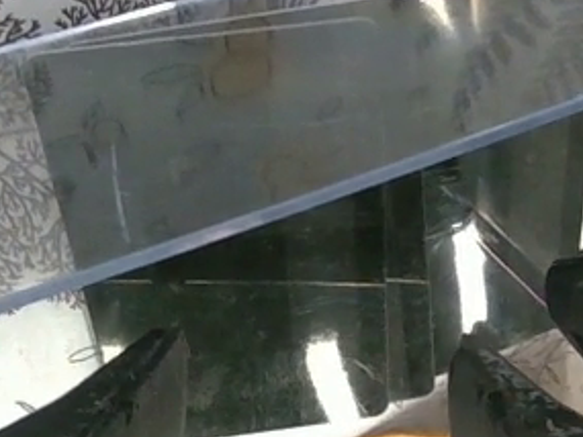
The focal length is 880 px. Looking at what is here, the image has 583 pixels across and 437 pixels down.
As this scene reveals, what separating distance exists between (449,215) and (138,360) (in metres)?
0.079

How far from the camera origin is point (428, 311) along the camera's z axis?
0.629 ft

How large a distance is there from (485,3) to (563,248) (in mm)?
81

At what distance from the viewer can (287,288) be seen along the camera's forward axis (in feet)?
0.578

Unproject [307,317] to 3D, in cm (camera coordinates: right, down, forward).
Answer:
(0.4, 2.1, 18.2)

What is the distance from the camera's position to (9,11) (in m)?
0.132

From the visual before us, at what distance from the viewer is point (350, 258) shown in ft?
0.580

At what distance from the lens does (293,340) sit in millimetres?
184

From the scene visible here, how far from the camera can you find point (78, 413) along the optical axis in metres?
0.102

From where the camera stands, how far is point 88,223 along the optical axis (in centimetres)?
9.8

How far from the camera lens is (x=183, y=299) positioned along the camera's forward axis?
6.66 inches

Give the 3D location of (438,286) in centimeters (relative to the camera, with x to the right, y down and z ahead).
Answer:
(3.2, 1.5, 18.8)

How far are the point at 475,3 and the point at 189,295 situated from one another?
7.7 cm

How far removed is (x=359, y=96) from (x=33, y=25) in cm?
5.5

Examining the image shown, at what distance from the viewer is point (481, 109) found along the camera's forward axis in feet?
0.343

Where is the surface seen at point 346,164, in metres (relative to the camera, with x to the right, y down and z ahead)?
(0.006, -0.006, 0.099)
